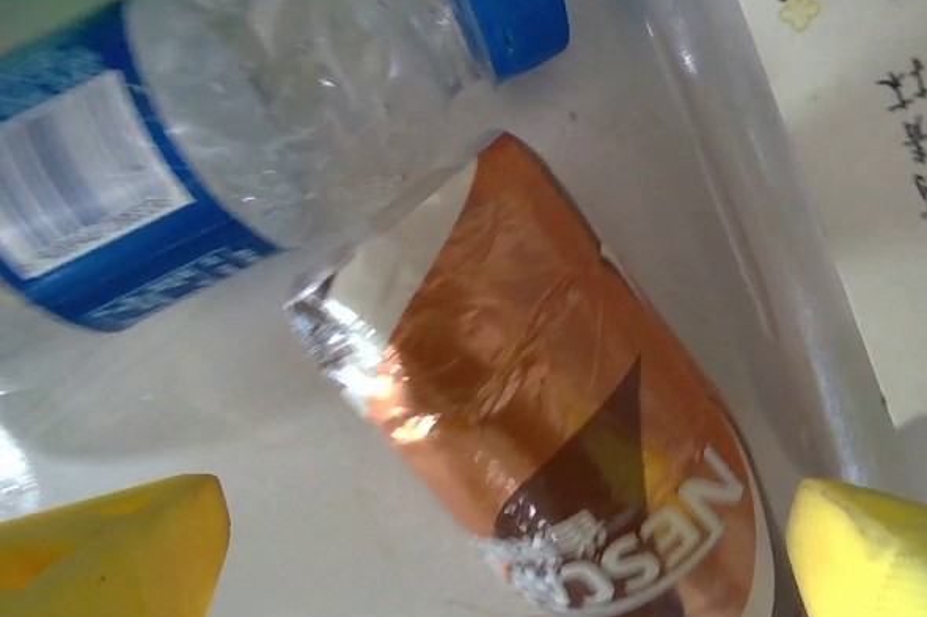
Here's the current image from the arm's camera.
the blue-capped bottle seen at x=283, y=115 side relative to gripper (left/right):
Left
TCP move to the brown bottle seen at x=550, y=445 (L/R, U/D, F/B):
0.6 cm to the right, 0.8 cm up and 0.5 cm forward
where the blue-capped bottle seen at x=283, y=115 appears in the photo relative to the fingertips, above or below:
Above
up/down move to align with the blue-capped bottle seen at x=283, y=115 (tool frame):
5.1 cm up
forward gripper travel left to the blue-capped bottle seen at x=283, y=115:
4.0 cm
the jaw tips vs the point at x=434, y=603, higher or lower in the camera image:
Higher
